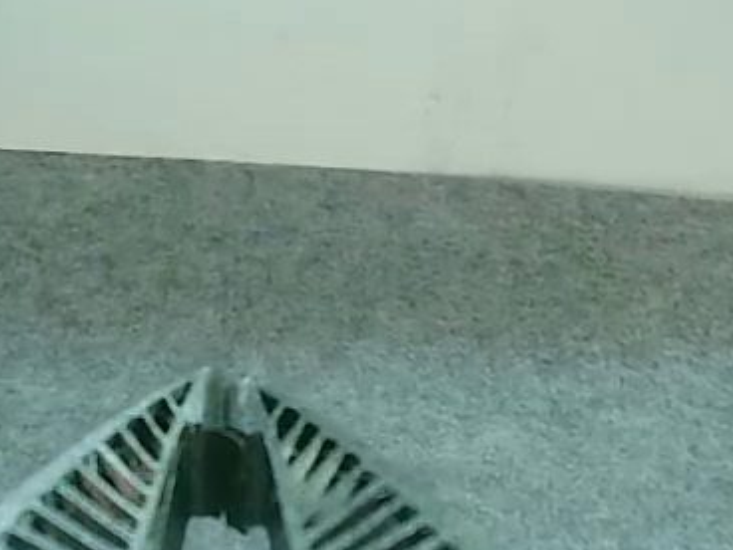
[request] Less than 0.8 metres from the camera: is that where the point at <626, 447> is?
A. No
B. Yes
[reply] B
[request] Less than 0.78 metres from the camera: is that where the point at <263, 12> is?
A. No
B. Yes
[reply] B
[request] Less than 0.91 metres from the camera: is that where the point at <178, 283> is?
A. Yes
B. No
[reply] A
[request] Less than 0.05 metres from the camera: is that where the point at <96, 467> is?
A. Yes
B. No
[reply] B
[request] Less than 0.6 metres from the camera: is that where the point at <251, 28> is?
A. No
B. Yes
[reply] B
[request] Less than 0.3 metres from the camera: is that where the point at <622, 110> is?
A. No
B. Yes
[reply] A
